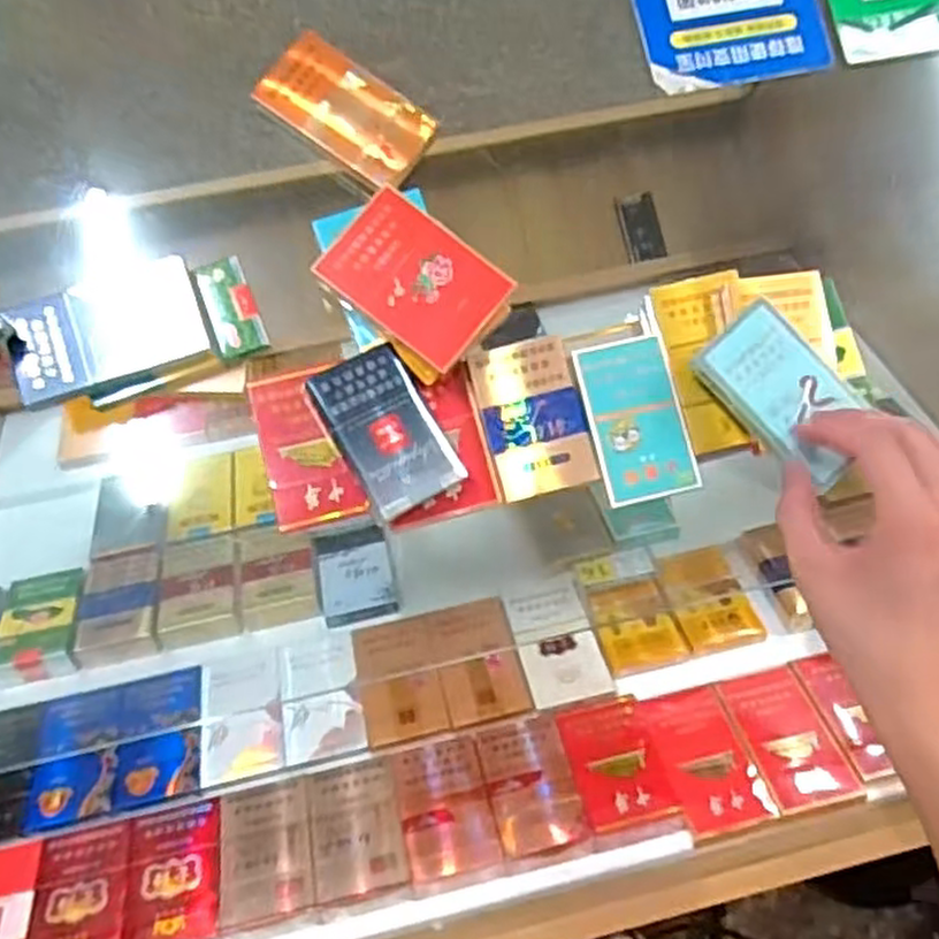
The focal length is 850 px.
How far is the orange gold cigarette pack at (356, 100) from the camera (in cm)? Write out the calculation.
Opposite edges: (276, 60), (418, 163)
True size ≈ 10.3 cm
Size in pixels = √((418 − 276)² + (163 − 60)²) = 175 px
Depth = focal length × true size ÷ size in pixels = 850 × 10.3 ÷ 175 = 50.0 cm
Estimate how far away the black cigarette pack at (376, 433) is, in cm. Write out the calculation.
Opposite edges: (343, 360), (429, 501)
True size ≈ 8.9 cm
Size in pixels = √((429 − 343)² + (501 − 360)²) = 165 px
Depth = focal length × true size ÷ size in pixels = 850 × 8.9 ÷ 165 = 45.8 cm
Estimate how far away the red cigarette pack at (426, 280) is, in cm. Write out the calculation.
Opposite edges: (347, 227), (484, 332)
True size ≈ 9.4 cm
Size in pixels = √((484 − 347)² + (332 − 227)²) = 173 px
Depth = focal length × true size ÷ size in pixels = 850 × 9.4 ÷ 173 = 46.2 cm
